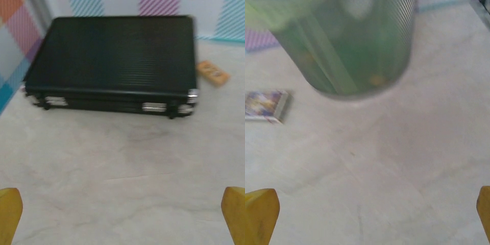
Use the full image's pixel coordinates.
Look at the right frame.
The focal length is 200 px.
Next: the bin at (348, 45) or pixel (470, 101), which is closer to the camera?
bin at (348, 45)

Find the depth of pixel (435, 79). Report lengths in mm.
346

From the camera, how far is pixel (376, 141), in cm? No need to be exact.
31

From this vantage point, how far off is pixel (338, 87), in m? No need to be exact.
0.32

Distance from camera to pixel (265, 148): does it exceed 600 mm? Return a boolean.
false

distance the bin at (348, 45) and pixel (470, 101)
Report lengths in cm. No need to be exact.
21

